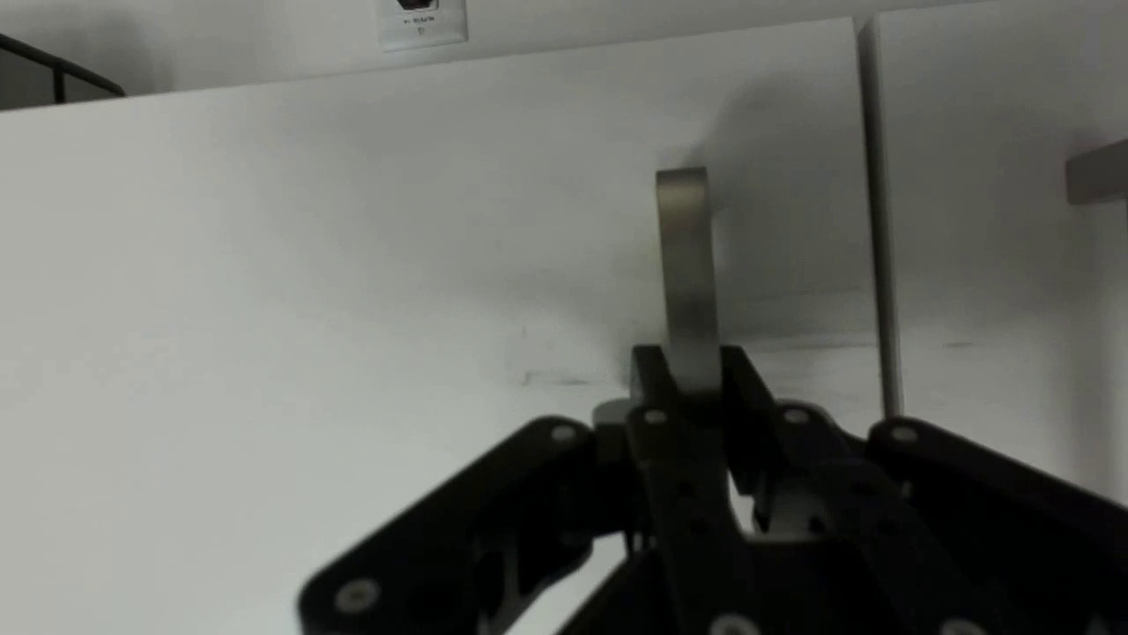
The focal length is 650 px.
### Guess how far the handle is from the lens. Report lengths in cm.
The depth is 15cm.

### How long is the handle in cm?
It measures roughly 5cm.

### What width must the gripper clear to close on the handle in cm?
Best guess: 1cm.

